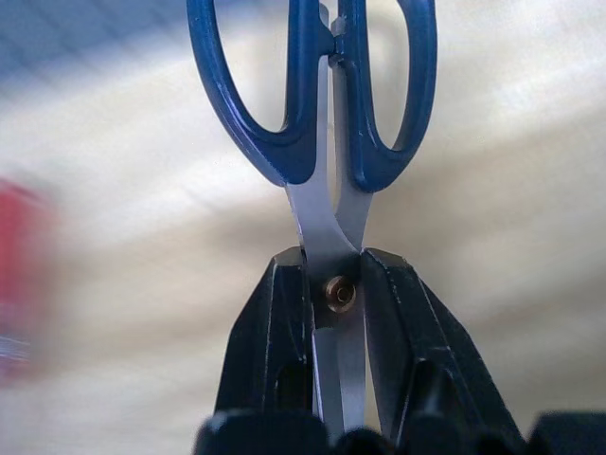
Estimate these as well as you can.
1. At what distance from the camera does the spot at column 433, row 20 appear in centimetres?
11.4 cm
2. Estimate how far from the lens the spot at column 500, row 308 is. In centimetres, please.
14.0 cm
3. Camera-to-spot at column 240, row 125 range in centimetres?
8.4 cm
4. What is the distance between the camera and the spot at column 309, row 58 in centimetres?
9.0 cm
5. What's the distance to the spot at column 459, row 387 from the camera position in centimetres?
6.1 cm
